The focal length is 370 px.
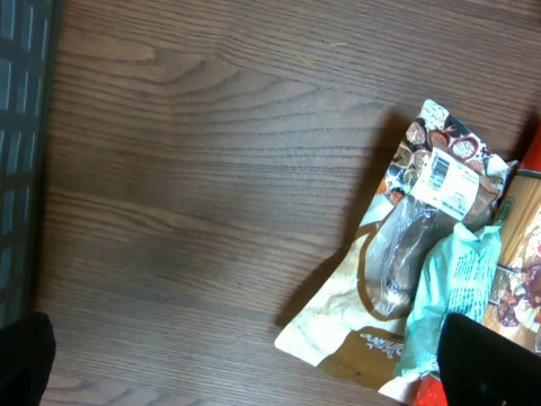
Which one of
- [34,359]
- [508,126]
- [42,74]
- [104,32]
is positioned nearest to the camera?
[34,359]

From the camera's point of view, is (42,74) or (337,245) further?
(337,245)

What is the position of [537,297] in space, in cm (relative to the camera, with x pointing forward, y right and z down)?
(29.0, 20.0, 7.1)

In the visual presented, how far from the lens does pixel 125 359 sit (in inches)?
12.12

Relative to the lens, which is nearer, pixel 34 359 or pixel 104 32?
pixel 34 359

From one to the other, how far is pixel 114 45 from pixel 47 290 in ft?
0.681

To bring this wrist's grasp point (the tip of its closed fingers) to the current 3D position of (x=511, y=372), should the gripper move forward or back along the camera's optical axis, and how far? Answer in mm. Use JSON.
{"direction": "back", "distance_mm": 25}

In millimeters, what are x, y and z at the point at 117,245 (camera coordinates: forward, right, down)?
(295, -127, 35)

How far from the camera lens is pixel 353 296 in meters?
0.290

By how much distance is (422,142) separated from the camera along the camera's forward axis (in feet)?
0.897

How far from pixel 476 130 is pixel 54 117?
0.346 metres

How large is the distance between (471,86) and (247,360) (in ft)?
0.985

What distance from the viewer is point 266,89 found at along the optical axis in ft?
0.964

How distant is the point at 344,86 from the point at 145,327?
0.261 m

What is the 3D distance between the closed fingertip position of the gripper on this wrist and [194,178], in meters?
0.215

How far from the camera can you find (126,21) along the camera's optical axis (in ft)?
0.899

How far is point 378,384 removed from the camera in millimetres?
321

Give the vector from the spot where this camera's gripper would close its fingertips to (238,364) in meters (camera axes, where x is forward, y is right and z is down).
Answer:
(0.226, -0.020, 0.109)

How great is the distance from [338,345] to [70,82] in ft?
0.980

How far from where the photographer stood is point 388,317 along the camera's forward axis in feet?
0.949

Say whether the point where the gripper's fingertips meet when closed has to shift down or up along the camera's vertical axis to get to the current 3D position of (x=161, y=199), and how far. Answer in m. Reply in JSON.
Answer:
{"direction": "up", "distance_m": 0.037}

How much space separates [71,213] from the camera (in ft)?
0.941

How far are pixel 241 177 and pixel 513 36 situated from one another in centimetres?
25.1

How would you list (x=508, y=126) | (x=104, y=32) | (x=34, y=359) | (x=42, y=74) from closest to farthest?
(x=34, y=359)
(x=42, y=74)
(x=104, y=32)
(x=508, y=126)

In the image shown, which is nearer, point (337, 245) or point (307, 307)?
point (307, 307)

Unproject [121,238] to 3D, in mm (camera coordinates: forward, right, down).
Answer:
(294, -124, 29)

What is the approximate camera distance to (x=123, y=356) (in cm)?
30.7
